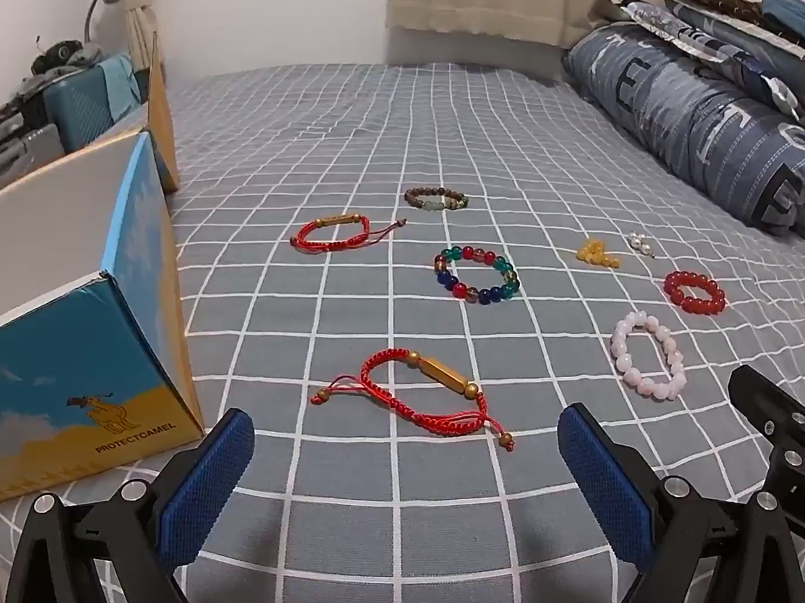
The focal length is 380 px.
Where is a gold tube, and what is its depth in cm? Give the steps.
Pixel: (454, 381)
Endpoints: (419, 360), (465, 387)
Size in the image = sqrt((465 - 419)^2 + (387 - 360)^2) = 53 px
True size: about 3.1 cm
Depth = focal length * true size / size in the image = 380 * 3.1 / 53 = 22.2 cm
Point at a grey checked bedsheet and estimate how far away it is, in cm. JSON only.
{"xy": [376, 560], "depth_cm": 13.2}
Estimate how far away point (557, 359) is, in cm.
22.8
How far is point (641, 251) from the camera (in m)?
0.339
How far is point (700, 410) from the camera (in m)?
0.192
